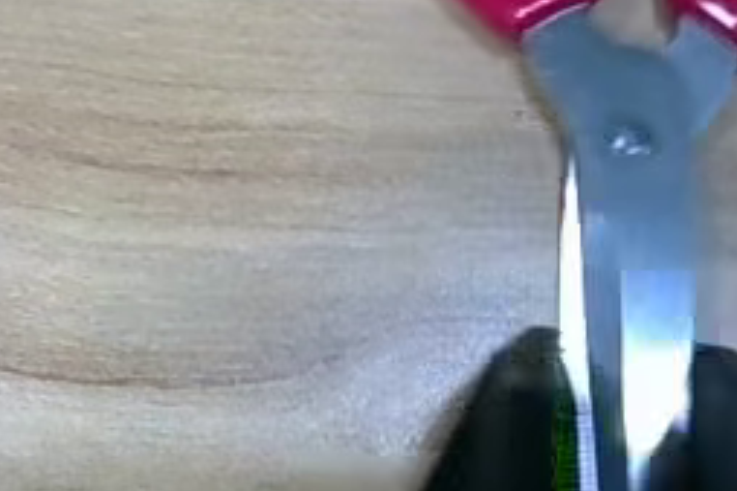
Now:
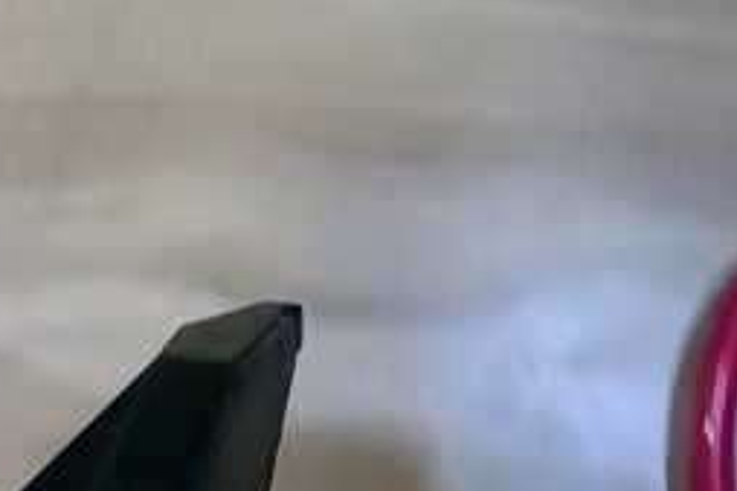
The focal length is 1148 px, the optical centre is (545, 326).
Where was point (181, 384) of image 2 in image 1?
on the gripper
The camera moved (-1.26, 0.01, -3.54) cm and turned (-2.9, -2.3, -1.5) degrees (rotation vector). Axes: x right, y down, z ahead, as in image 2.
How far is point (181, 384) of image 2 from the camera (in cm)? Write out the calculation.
In image 1: it moves with the camera, so can't triangulate
Depth by eye ≈ 9.6 cm
